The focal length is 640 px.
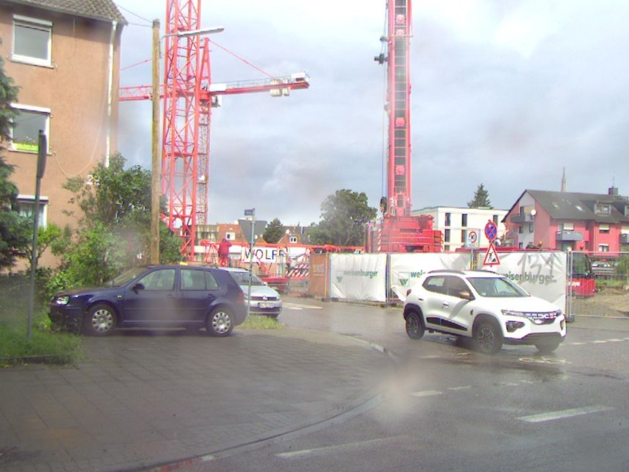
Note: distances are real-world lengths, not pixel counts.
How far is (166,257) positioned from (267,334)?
5532 mm

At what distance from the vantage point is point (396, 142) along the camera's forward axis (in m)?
35.0

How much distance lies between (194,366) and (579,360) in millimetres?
6446

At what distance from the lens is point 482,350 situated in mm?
11999

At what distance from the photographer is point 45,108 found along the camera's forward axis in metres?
20.5

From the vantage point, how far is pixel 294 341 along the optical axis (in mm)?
12276

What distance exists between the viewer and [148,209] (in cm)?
1947

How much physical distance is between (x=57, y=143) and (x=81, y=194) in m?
1.78

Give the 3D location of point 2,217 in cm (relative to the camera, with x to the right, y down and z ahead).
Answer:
(-516, -29, 1017)

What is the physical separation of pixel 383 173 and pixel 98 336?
998 inches

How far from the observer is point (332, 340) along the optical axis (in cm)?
1291

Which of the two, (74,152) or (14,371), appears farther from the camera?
(74,152)

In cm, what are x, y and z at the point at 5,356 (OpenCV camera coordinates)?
(-400, 149, 792)

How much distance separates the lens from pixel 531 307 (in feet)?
40.4

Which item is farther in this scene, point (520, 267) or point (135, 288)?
point (520, 267)

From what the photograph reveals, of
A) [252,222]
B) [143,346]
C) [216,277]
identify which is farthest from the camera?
[252,222]

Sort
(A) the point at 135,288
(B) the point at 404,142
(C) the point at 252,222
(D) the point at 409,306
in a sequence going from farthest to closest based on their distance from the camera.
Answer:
(B) the point at 404,142 > (C) the point at 252,222 > (D) the point at 409,306 > (A) the point at 135,288

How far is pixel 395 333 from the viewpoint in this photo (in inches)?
555

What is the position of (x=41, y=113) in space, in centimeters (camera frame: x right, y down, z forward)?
(-991, -428, 2261)

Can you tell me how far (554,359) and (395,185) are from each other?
23285mm

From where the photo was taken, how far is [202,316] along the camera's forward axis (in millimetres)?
12941

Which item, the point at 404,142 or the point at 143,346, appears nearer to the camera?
the point at 143,346

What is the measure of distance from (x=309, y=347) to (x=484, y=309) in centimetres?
349
